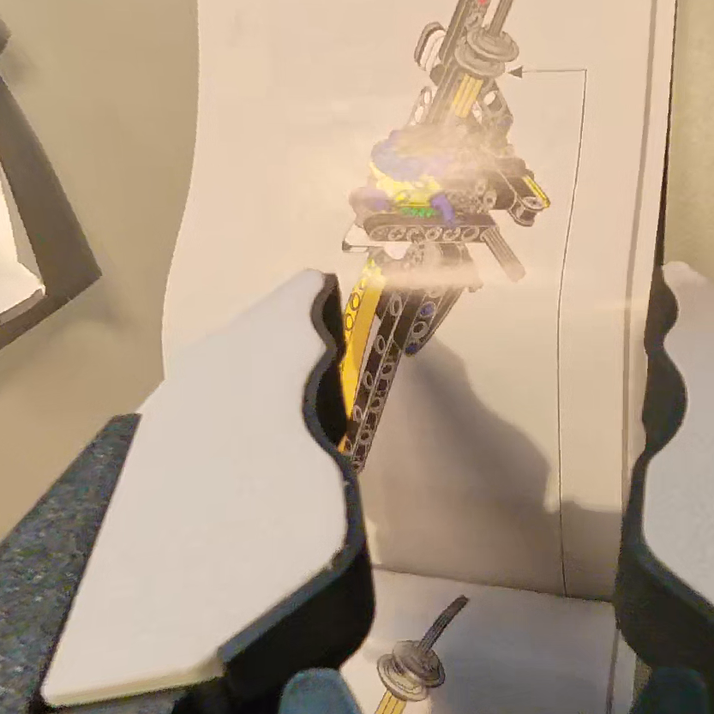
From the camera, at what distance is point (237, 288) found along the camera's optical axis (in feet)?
0.611

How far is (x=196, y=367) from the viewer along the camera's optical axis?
10.5 centimetres

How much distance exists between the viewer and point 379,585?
0.593ft

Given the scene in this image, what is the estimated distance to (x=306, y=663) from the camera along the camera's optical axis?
0.075 m

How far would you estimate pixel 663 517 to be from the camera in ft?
0.232

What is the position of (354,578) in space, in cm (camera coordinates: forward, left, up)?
(7.5, -0.1, -2.3)

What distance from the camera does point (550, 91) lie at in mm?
155

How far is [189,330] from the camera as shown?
190 mm

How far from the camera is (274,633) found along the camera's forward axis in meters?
0.070

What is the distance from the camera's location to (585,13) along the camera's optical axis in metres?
0.150
